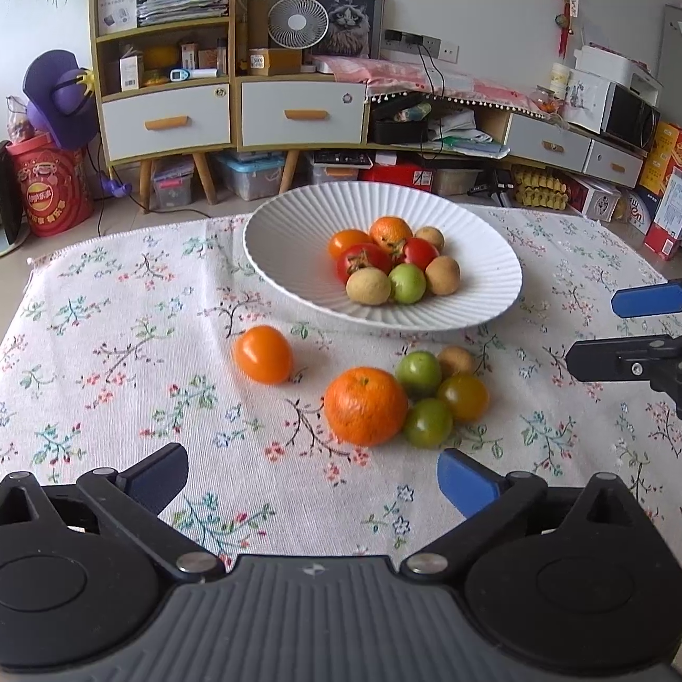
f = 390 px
(1) If the photo were cut along a vertical line running between the orange tomato at (262, 351) and the tangerine at (366, 403), which piece would hold the tangerine at (366, 403), the right or left one?
Solution: right
(2) A vertical line starts at the photo's centre and slides sideways. To reach a side edge without ever crossing the red bucket at (49, 173), which way should it slide, left or right?
Solution: right
(3) Approaching the orange tomato at (262, 351) to sweep it apart from the tangerine at (366, 403): come at it from the right or left, in camera terms?
Solution: right
(4) If the camera can't move and both are equally far away, which of the red bucket at (49, 173) or the tangerine at (366, 403) would need a more telephoto setting to fill the picture?
Solution: the tangerine
